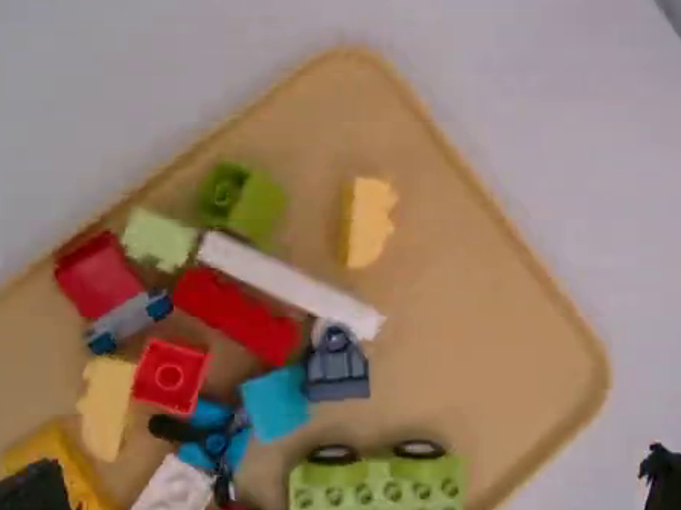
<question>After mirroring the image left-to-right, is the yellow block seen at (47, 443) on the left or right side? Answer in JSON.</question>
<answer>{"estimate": "right"}</answer>
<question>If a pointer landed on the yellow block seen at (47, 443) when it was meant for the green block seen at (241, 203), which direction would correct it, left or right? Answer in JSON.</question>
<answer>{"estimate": "right"}</answer>
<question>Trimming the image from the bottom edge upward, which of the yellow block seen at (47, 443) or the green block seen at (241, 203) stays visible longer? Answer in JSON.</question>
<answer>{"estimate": "the green block"}</answer>
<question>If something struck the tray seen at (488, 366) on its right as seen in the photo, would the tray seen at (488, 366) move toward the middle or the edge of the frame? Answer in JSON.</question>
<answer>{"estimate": "the middle"}</answer>
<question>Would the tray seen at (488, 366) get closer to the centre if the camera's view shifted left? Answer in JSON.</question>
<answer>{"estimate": "no"}</answer>
